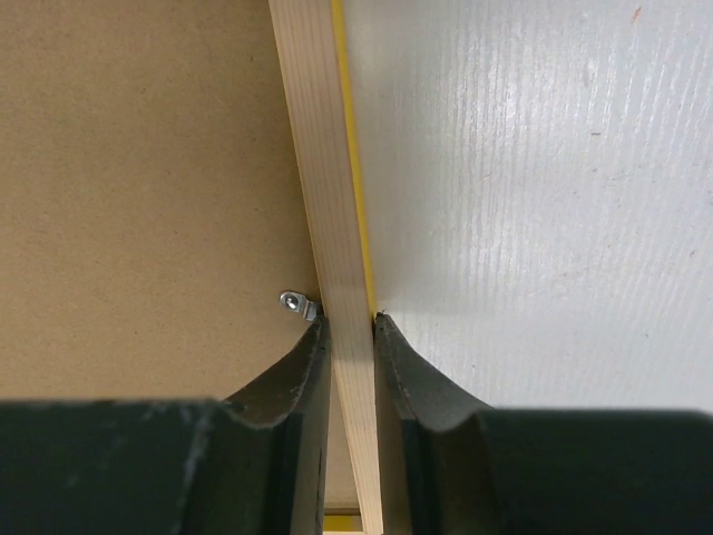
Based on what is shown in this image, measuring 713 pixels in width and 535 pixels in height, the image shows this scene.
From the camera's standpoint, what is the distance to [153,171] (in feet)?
0.445

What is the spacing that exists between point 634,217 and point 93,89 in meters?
0.166

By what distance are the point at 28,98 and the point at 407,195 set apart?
0.116 metres

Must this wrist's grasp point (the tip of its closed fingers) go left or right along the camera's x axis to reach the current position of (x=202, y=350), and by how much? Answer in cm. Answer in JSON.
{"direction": "left", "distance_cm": 5.9}

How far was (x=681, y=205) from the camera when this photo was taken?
12.9cm

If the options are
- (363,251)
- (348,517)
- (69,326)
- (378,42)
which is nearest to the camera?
(378,42)

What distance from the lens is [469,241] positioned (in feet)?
0.460

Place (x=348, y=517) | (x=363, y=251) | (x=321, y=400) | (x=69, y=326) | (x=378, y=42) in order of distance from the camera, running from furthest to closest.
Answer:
(x=348, y=517) > (x=69, y=326) > (x=363, y=251) > (x=378, y=42) > (x=321, y=400)

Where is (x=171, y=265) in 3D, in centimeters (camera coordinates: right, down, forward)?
(-6.5, -0.3, 15.1)

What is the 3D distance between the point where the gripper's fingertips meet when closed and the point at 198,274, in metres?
0.057

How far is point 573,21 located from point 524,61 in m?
0.014

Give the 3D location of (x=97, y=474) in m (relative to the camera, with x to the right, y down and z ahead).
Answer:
(-0.018, 0.014, 0.030)

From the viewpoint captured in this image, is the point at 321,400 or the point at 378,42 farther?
the point at 378,42

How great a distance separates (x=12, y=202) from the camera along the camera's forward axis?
14.2 centimetres

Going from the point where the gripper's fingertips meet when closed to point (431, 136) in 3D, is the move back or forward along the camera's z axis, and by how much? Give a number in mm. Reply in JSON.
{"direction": "back", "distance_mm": 23}

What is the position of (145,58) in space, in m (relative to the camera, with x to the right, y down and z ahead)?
(-0.060, -0.061, 0.121)

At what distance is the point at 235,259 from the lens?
14.8 centimetres

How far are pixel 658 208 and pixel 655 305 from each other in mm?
35

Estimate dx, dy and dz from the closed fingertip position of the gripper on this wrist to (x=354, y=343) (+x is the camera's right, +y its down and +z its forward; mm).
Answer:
(0, 7, 3)

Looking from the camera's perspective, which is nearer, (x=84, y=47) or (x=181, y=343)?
(x=84, y=47)

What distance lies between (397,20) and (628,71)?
64 mm

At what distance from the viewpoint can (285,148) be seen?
13.1 centimetres

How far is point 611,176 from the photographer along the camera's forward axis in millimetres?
128

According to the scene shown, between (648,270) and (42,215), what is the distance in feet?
0.656

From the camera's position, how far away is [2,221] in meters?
0.145

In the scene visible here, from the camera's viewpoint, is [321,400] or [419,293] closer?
[321,400]

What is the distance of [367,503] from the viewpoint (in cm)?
18.9
